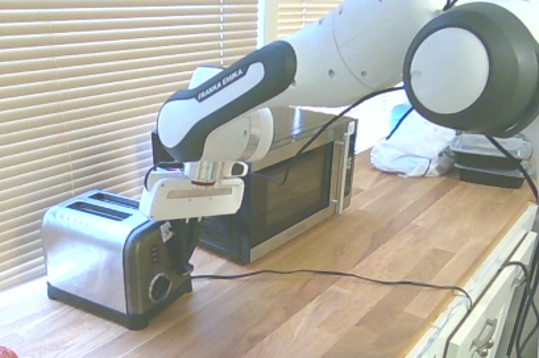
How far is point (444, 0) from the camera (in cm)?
50.9
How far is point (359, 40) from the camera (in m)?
0.553
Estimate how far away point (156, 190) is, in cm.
85.7
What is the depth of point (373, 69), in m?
0.566
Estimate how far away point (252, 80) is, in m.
0.629
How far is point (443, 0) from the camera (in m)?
0.509
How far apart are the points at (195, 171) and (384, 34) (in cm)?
40.7
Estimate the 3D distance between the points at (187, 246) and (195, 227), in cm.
3.9
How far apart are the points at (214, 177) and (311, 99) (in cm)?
29.3
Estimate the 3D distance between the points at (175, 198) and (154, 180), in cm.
5.0
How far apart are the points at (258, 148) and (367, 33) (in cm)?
27.5
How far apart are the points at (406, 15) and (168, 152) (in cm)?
36.1
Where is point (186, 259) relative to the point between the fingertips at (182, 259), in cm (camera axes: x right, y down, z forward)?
0.8, 0.0, -1.0
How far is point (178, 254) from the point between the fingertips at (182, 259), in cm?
1.4
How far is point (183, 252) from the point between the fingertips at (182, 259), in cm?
2.8
